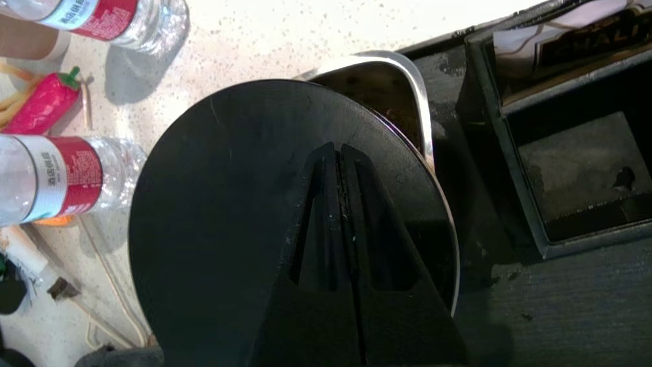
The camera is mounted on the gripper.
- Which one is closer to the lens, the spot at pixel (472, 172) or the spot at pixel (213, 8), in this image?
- Of the spot at pixel (213, 8) and the spot at pixel (472, 172), the one nearer the lens is the spot at pixel (472, 172).
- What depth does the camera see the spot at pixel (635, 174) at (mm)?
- The camera is separated from the spot at pixel (635, 174) by 263 mm.
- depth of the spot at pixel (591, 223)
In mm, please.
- From the lens, the spot at pixel (591, 223) is about 254 mm away.
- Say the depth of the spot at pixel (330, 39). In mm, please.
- The camera is separated from the spot at pixel (330, 39) by 320 mm.
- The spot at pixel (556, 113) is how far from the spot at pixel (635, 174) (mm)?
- From the spot at pixel (635, 174) to the spot at pixel (556, 113) it is 59 mm.
